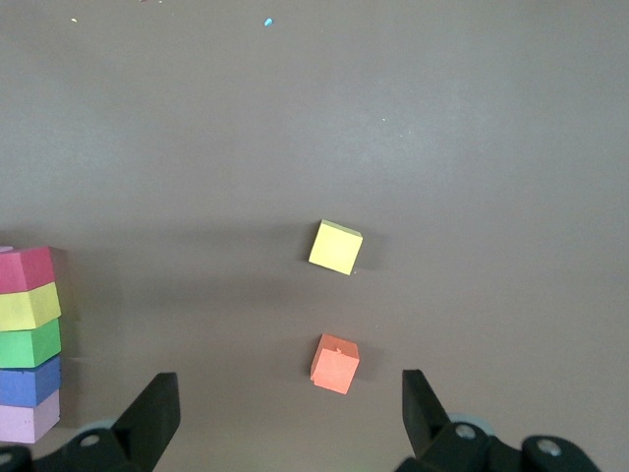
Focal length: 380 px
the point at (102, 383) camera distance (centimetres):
65.4
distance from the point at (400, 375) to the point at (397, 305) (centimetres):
12.3
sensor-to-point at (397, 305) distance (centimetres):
61.6
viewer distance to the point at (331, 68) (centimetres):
56.0
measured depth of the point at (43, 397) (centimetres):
61.0
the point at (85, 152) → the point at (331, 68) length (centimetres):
40.2
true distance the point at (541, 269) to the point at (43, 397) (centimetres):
82.5
